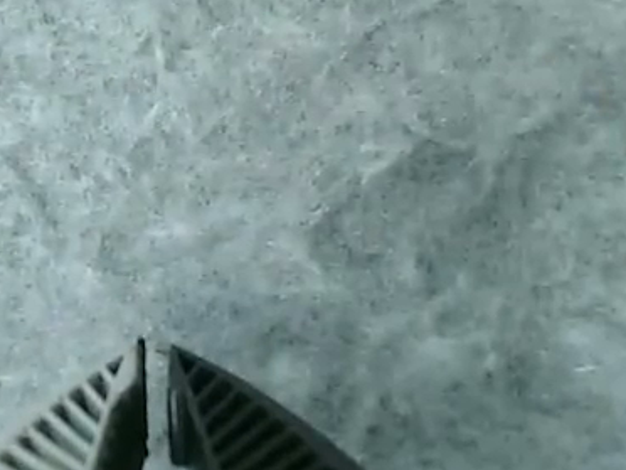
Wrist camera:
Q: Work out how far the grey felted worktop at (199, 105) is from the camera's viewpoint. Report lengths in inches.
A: ~6.6 inches
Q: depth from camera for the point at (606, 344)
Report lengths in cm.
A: ~15.6 centimeters
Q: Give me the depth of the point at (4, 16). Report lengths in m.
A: ~0.173 meters
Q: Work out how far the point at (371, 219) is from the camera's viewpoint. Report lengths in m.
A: ~0.162 meters
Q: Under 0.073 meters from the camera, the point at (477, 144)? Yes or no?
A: no
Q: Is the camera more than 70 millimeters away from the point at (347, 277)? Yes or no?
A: yes
